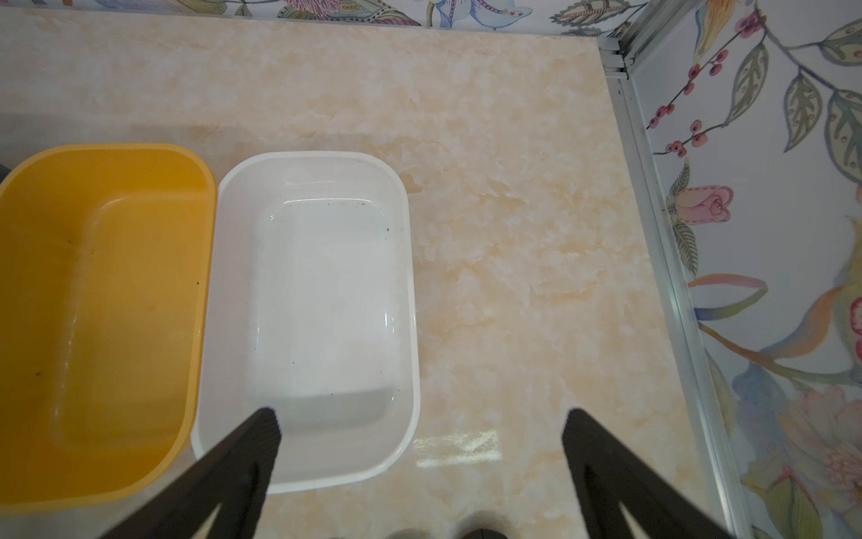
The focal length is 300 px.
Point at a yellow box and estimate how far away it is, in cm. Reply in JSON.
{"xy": [109, 210], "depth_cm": 29.5}
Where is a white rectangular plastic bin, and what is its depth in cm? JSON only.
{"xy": [310, 333], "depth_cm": 29.4}
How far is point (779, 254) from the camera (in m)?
0.313
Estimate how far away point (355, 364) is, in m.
0.291
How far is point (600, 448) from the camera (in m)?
0.077
